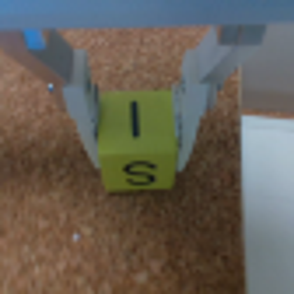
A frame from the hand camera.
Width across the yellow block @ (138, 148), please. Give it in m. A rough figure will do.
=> ~0.03 m
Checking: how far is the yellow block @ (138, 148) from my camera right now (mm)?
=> ~163 mm
